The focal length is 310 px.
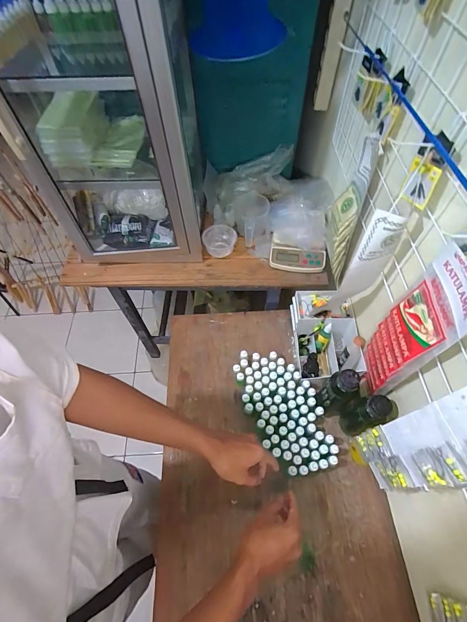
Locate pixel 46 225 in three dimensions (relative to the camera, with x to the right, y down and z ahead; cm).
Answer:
(-94.4, -43.2, 156.9)

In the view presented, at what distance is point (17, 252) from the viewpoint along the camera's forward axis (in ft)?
5.587

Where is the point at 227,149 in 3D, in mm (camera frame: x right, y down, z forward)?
(-24, -687, 1316)

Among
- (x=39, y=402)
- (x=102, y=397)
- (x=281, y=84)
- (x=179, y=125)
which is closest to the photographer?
(x=39, y=402)

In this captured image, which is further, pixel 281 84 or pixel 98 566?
pixel 281 84

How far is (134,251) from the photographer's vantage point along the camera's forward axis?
0.865 m

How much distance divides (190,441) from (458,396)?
38.7 cm

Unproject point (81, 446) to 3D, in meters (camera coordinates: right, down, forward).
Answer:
(-0.279, 0.249, 0.571)

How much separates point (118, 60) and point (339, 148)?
0.558 metres

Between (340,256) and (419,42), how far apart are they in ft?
1.344

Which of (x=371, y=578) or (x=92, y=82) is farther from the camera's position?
(x=371, y=578)

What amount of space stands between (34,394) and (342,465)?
2.096ft

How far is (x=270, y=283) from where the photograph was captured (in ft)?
2.865

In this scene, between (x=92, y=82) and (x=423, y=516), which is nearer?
(x=92, y=82)

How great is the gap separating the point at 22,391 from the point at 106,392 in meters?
0.147

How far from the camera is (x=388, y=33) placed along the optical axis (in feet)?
1.733

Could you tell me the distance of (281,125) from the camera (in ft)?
3.981

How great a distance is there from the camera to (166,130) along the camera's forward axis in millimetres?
847

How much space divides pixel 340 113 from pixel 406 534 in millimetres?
933

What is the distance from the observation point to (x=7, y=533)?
12.16 inches

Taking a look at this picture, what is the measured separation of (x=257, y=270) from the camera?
0.883 metres

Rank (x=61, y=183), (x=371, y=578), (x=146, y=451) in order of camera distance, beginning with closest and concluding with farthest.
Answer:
(x=371, y=578) → (x=61, y=183) → (x=146, y=451)

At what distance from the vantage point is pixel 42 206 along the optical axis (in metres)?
1.488
